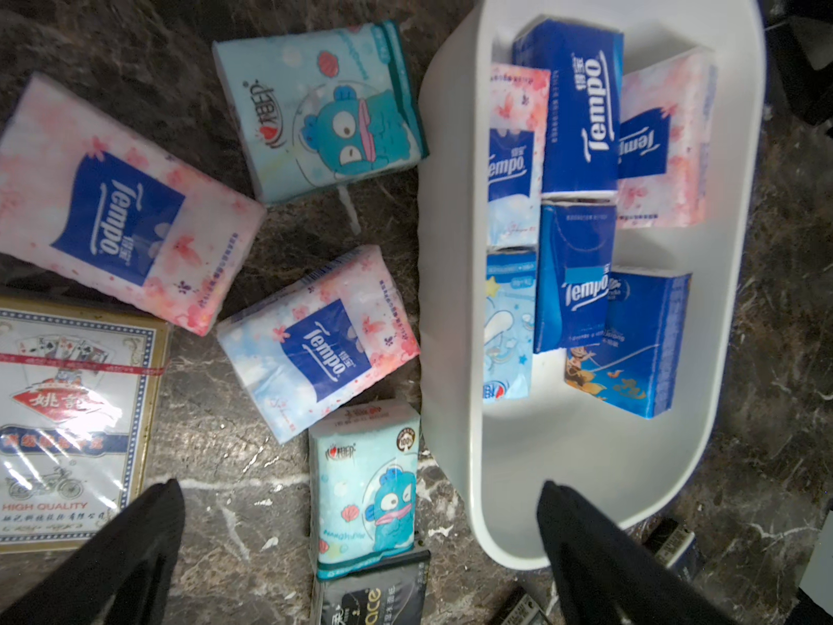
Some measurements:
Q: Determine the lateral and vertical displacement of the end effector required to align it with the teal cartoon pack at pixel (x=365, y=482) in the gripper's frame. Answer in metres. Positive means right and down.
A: [-0.001, 0.054]
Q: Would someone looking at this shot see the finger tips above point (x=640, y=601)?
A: yes
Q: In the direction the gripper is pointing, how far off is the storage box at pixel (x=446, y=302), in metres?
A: 0.069
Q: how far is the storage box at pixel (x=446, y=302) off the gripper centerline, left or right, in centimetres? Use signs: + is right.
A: 3.3
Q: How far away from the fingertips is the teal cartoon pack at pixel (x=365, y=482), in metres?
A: 0.072
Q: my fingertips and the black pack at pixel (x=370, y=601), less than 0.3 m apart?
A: yes
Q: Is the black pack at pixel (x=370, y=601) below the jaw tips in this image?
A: yes
